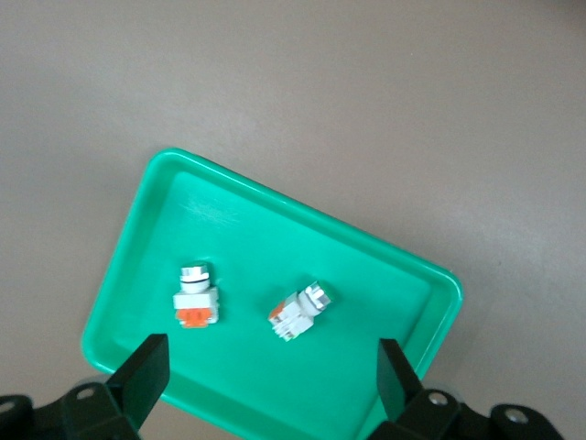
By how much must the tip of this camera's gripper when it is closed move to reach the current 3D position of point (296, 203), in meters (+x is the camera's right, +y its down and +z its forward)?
(0.011, -0.081, 0.179)

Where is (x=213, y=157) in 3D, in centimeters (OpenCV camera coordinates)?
(-8.4, -6.8, 36.4)

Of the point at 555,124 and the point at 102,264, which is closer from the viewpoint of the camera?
the point at 555,124

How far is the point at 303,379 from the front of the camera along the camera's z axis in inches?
15.24

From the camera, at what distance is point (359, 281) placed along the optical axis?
0.371 meters

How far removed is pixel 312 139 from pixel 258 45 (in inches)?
4.19

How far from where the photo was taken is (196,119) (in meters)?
0.360

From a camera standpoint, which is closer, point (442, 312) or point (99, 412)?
point (99, 412)

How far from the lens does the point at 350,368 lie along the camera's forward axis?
1.253ft

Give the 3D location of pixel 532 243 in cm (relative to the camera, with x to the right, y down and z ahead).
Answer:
(23.8, 2.0, 35.4)

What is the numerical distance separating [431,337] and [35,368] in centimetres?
43.8

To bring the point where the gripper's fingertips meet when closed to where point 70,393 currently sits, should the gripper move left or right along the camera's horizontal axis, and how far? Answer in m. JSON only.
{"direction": "left", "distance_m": 0.057}

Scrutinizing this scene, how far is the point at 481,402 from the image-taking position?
0.377 meters

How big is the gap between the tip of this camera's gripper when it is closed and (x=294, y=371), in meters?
0.244

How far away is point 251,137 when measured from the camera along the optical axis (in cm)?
35.9

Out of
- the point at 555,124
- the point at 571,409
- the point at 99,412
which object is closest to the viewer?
the point at 99,412

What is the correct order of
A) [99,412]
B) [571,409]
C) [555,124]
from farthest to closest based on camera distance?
[571,409] → [555,124] → [99,412]

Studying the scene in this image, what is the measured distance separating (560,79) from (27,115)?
1.753ft

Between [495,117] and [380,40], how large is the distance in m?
0.135

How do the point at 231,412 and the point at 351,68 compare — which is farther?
the point at 231,412

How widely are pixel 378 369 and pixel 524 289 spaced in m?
0.291

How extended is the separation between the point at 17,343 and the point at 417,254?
0.453 m

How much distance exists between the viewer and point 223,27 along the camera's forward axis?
1.142ft

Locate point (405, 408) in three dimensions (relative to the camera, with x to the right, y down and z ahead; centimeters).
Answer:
(3.4, 5.7, 10.9)

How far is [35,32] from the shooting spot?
1.176 feet

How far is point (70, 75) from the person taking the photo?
0.361 metres

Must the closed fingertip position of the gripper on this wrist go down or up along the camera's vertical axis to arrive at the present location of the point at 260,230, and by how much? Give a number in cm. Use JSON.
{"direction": "up", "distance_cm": 5.5}
